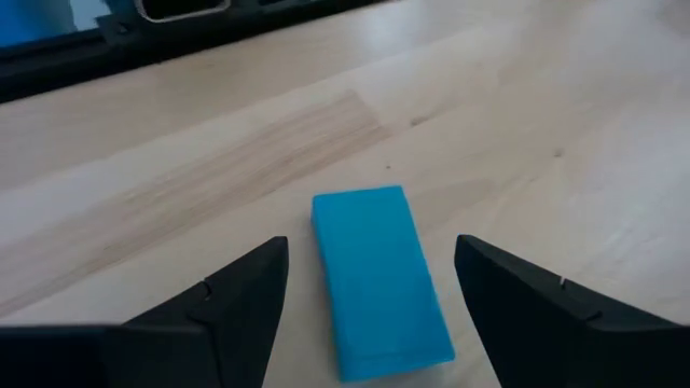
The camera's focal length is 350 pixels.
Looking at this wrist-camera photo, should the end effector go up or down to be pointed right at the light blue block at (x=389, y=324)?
down
